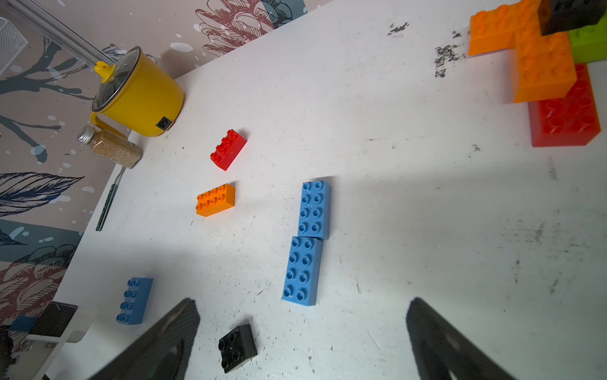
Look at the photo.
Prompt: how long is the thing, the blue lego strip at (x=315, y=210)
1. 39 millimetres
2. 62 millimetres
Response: 2

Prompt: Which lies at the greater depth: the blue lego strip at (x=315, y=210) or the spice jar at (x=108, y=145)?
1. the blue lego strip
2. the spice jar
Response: 2

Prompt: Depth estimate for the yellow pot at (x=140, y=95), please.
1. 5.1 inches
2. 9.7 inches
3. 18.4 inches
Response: 3

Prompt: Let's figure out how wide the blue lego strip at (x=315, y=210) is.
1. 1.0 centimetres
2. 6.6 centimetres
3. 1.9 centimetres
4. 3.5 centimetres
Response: 4

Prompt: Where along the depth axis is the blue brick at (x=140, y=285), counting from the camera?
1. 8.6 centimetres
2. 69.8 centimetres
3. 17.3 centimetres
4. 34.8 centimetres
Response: 4

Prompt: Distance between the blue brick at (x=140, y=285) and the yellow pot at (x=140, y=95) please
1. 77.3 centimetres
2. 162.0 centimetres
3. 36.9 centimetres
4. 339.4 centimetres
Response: 3

